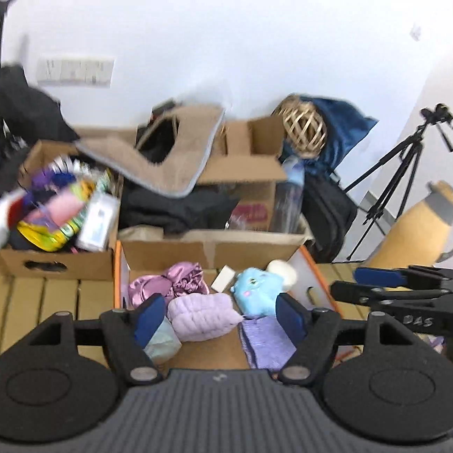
<question>Estimate the camera's range to the cardboard box at (19, 263).</question>
<answer>Around 11.6 inches.</answer>
<question>If I'm looking through this camera, how far away is the quilted lilac pouch?</question>
<answer>Around 13.0 inches.</answer>
<question>would the quilted lilac pouch be more than 5.6 inches across
(yes/no)</question>
<answer>No.</answer>
<question>What's the z-distance of the blue plush toy from the camera?</question>
<answer>Around 15.7 inches.</answer>
